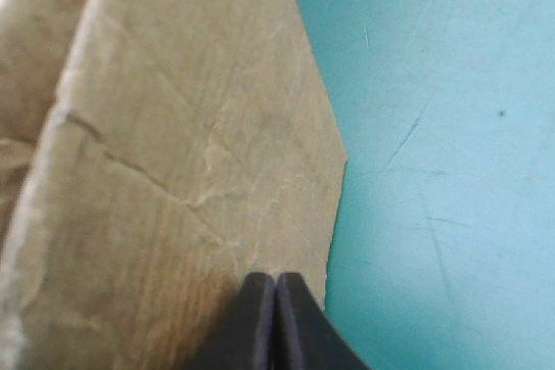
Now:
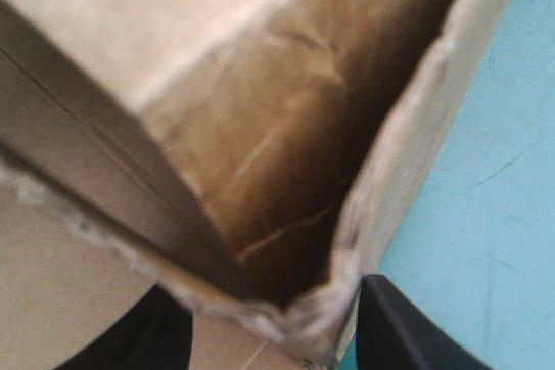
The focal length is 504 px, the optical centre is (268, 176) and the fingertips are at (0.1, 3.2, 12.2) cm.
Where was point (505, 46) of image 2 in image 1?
[373, 18]
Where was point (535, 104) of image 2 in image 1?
[418, 62]
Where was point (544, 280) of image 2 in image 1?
[484, 222]
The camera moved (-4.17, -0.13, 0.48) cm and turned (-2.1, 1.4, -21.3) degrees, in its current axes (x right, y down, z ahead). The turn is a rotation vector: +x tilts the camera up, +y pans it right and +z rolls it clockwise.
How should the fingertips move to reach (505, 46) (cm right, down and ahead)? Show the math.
Match in image 1: (373, 18)
Lens distortion: small
Corrected for the turn = (373, 18) rotated by (2.1, -1.4, 21.3) degrees = (415, 46)
Parallax in x = 415 − 505 = -90 px
Pixels from centre = 415 − 268 = 147 px
Depth = (focal length × move right − pixels from centre × move ahead) ÷ parallax = (504 × (-4.17) − 147 × 0.48) ÷ (-90) = (-2101.68 − 70.56) ÷ (-90) = -2172.24 ÷ (-90) = 24.1 cm
Right of the camera = (x − centre x) × depth ÷ focal length = (505 − 268) × 24.1 ÷ 504 = 11.3 cm
Down from the camera = (y − centre y) × depth ÷ focal length = (46 − 176) × 24.1 ÷ 504 = -6.2 cm
From the fingertips = (right, down, depth) − fingertips = (11.3, -6.2, 24.1) − (0.1, 3.2, 12.2) = (11.2, -9.4, 11.9) cm
Between the fingers? no
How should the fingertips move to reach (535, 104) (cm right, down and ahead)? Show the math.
Match in image 1: (418, 62)
Lens distortion: small
Corrected for the turn = (418, 62) rotated by (2.1, -1.4, 21.3) degrees = (440, 104)
Parallax in x = 440 − 535 = -95 px
Pixels from centre = 440 − 268 = 172 px
Depth = (focal length × move right − pixels from centre × move ahead) ÷ parallax = (504 × (-4.17) − 172 × 0.48) ÷ (-95) = (-2101.68 − 82.56) ÷ (-95) = -2184.24 ÷ (-95) = 23.0 cm
Right of the camera ≈ 12.1 cm
Down from the camera ≈ -3.2 cm
From the fingertips = (right, down, depth) − fingertips = (12.1, -3.2, 23.0) − (0.1, 3.2, 12.2) = (12.0, -6.4, 10.8) cm
Between the fingers? no
